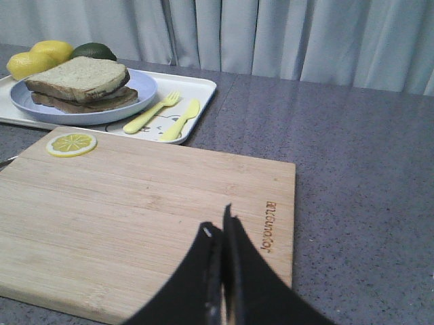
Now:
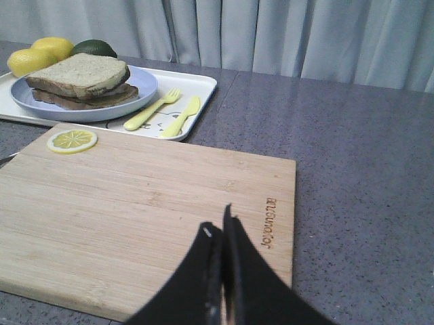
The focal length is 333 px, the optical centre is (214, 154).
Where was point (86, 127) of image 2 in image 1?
[85, 130]
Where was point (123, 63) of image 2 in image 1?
[122, 67]
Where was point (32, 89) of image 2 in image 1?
[32, 92]
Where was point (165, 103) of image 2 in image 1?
[164, 106]
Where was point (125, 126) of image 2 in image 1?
[125, 130]
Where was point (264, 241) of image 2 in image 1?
[263, 245]
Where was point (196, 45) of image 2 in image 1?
[196, 48]
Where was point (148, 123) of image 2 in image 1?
[147, 126]
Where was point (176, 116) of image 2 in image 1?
[176, 119]
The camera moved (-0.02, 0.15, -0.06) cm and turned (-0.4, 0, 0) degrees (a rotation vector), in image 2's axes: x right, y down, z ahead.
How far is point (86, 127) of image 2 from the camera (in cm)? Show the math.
In image 1: (85, 130)
Lens distortion: small
Corrected for the turn = (85, 130) rotated by (0.4, 0, 0) degrees = (85, 128)
Parallax in x = 85 - 86 = -1 px, too small to triangulate
Estimated depth ≈ 46.5 cm
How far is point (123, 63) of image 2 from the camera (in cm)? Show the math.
In image 1: (122, 67)
Lens distortion: small
Corrected for the turn = (122, 67) rotated by (0.4, 0, 0) degrees = (122, 65)
Parallax in y = 65 - 63 = 2 px, too small to triangulate
Estimated depth ≈ 53.3 cm
